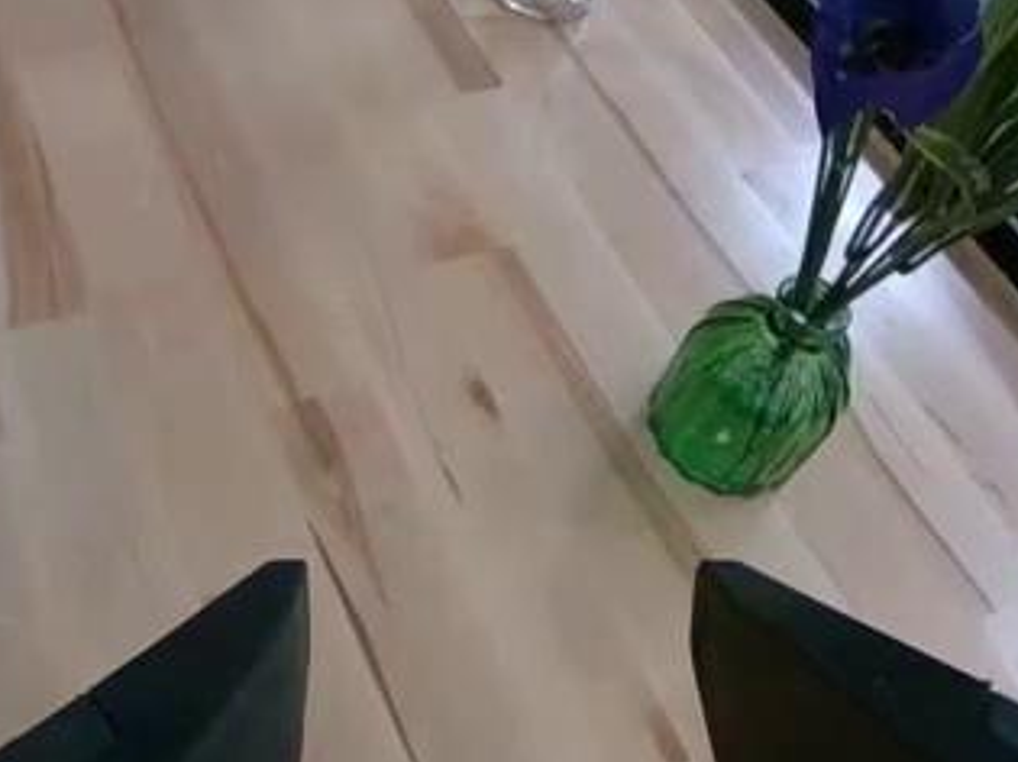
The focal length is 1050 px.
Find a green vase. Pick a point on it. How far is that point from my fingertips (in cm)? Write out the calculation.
Where the fingertips would meet: at (529, 614), depth ≈ 10.9 cm
Green vase: at (751, 392), depth ≈ 37.3 cm
Ahead = object depth - fingertip depth = 37.3 - 10.9 = 26.4 cm
Right of the fingertips ≈ 10.5 cm
Down from the fingertips ≈ -3.4 cm
Straight-line distance = √(ahead² + right² + down²) = √(26.4² + 10.5² + (-3.4)²) = 28.6 cm
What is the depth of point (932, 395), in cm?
45.3
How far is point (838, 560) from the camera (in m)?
0.400
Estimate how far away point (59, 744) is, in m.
0.067
